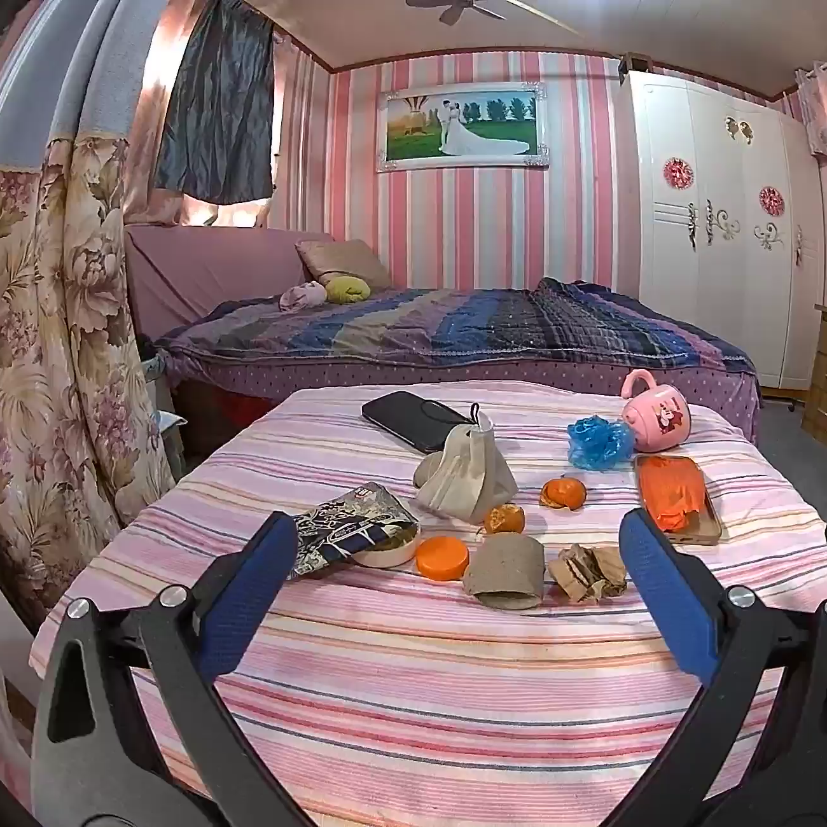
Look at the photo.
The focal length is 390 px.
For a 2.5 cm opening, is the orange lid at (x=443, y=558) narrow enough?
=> No.
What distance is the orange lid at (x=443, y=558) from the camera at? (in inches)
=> I'd estimate 10.8 in.
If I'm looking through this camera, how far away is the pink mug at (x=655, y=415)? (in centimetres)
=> It's about 41.8 cm away.
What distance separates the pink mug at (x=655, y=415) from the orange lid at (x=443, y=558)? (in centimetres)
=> Straight line: 29.9 cm.
